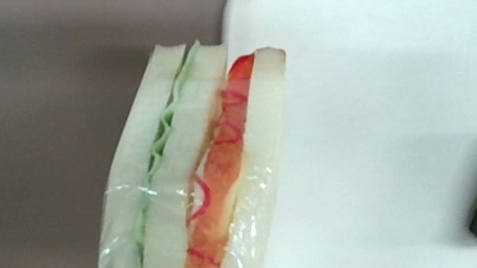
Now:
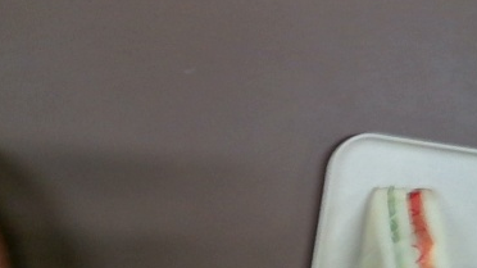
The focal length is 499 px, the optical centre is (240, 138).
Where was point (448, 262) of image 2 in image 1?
[397, 131]
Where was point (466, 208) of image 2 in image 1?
[421, 58]
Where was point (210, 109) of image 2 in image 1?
out of view
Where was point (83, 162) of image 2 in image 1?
out of view
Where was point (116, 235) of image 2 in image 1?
out of view
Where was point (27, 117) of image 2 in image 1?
out of view
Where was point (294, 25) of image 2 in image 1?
out of view
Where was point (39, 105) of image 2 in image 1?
out of view
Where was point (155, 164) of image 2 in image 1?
out of view
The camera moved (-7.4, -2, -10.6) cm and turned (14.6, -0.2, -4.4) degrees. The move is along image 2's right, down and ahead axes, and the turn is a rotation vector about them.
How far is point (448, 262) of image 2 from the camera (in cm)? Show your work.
Match in image 1: (397, 131)
Lens distortion: small
Corrected for the turn = (397, 131) rotated by (-14.6, 0.2, 4.4) degrees = (399, 273)
Disparity in x = 399 − 448 = -49 px
Pixels from centre = 399 − 240 = 159 px
Depth = (focal length × move right − pixels from centre × move ahead) / disparity = (499 × (-7.4) − 159 × (-10.6)) / (-49) = (-3692.6 − (-1685.4)) / (-49) = -2007.2 / (-49) = 41.0 cm
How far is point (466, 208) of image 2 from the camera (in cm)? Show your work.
Match in image 1: (421, 58)
Lens distortion: small
Corrected for the turn = (421, 58) rotated by (-14.6, 0.2, 4.4) degrees = (423, 200)
Disparity in x = 423 − 466 = -43 px
Pixels from centre = 423 − 240 = 183 px
Depth = (focal length × move right − pixels from centre × move ahead) / disparity = (499 × (-7.4) − 183 × (-10.6)) / (-43) = (-3692.6 − (-1939.8)) / (-43) = -1752.8 / (-43) = 40.8 cm
